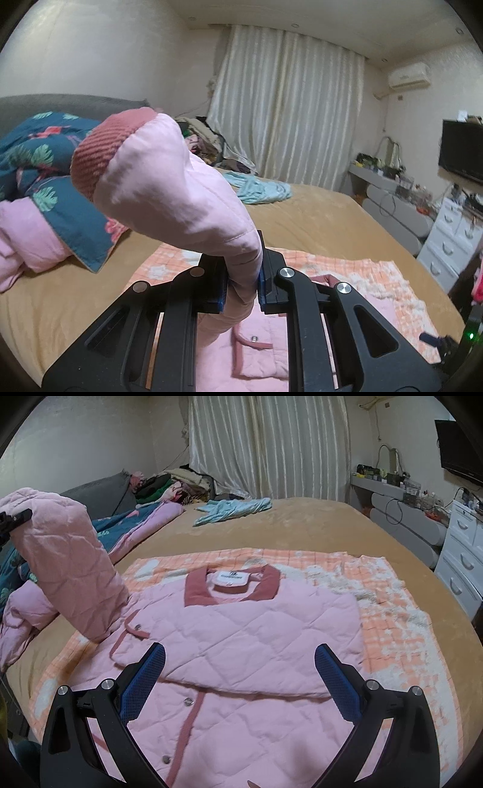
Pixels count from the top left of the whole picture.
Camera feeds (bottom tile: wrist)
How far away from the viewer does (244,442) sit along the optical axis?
1.842m

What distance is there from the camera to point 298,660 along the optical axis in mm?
245

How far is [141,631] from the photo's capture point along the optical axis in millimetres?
314

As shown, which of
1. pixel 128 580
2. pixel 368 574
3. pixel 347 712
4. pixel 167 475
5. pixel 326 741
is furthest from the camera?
pixel 167 475

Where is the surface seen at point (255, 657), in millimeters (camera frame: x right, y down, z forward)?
(22, 90, 252)

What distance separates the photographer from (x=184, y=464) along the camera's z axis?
2137 mm

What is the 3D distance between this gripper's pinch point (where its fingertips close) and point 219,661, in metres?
0.137

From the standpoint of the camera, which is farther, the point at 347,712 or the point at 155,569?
the point at 155,569

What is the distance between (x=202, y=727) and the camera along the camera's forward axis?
0.196 metres

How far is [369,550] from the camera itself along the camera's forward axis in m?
0.558

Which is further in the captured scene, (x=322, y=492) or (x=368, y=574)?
(x=322, y=492)

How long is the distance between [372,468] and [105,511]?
329.9 centimetres

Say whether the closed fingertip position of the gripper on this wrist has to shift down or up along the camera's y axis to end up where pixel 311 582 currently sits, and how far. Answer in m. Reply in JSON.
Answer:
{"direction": "up", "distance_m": 0.065}

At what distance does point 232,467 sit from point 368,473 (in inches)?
75.80

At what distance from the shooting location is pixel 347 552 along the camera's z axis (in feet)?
1.815

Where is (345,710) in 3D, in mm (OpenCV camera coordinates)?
(48, 53, 62)

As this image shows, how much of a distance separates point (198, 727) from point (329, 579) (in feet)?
1.413

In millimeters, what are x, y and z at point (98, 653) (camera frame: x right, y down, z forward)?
(-302, 127, 297)

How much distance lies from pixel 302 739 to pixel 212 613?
0.254 m

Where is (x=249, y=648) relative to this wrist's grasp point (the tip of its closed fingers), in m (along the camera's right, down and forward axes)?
(0.012, 0.044, 0.136)

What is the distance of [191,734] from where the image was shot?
18.6 cm

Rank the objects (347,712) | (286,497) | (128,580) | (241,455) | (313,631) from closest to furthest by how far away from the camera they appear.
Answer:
1. (347,712)
2. (313,631)
3. (128,580)
4. (241,455)
5. (286,497)

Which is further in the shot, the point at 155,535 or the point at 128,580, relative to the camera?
the point at 155,535

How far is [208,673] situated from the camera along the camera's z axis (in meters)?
0.239

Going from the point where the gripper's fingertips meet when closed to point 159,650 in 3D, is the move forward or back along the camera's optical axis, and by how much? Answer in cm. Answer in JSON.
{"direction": "back", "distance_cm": 2.7}

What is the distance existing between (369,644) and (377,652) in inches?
0.92

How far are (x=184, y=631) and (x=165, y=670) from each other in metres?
0.078
